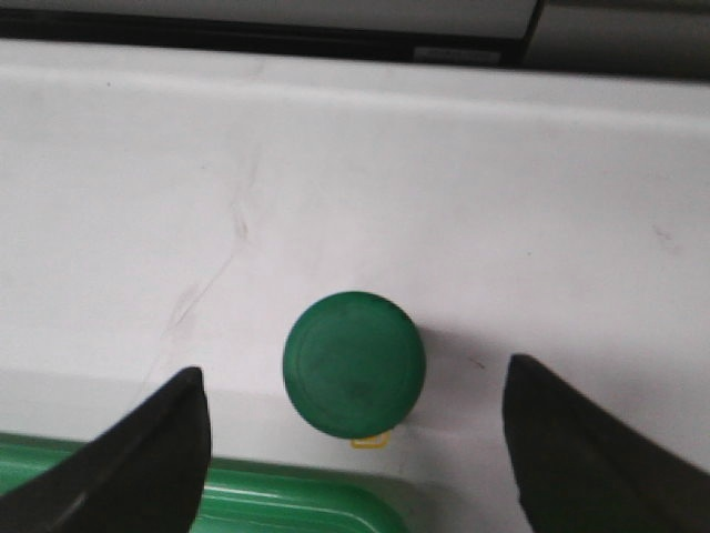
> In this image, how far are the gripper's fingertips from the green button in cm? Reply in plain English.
Distance is 2.9 cm.
